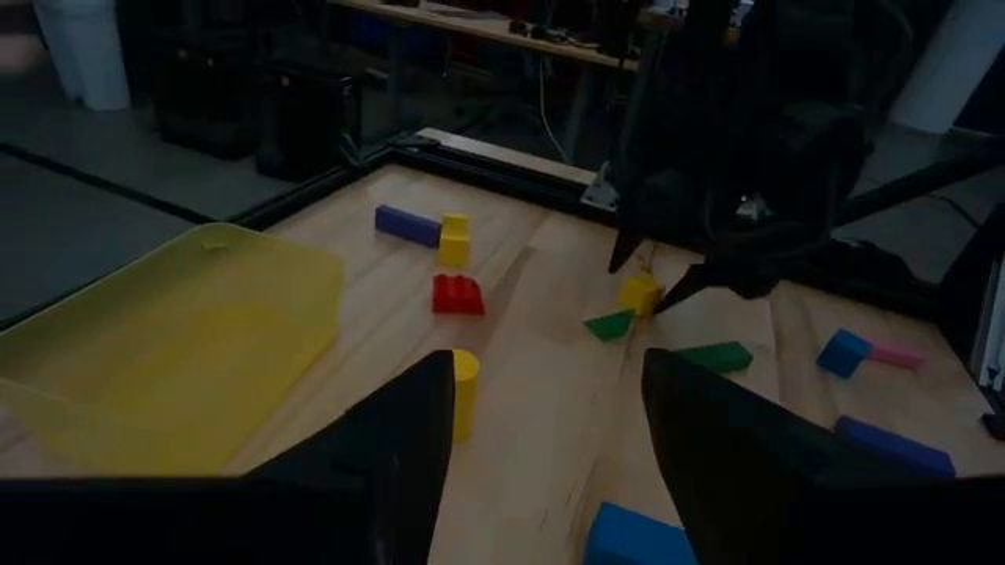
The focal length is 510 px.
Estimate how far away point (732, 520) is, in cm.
7.3
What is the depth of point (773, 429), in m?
0.070
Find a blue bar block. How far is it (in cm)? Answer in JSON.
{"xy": [930, 460], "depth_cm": 37.6}
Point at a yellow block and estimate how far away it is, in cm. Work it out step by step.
Pixel: (639, 295)
Opposite edges: (623, 281), (656, 303)
Size in the image = sqrt((656 - 623)**2 + (303 - 281)**2) = 40 px
Real size ~ 3.8 cm
Distance = focal length * real size / size in the image = 510 * 3.8 / 40 = 48.5 cm
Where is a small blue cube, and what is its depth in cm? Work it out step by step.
Pixel: (845, 350)
Opposite edges: (835, 372), (853, 334)
Size in the image = sqrt((853 - 835)**2 + (372 - 334)**2) = 42 px
Real size ~ 4.0 cm
Distance = focal length * real size / size in the image = 510 * 4.0 / 42 = 48.6 cm
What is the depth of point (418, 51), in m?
3.573
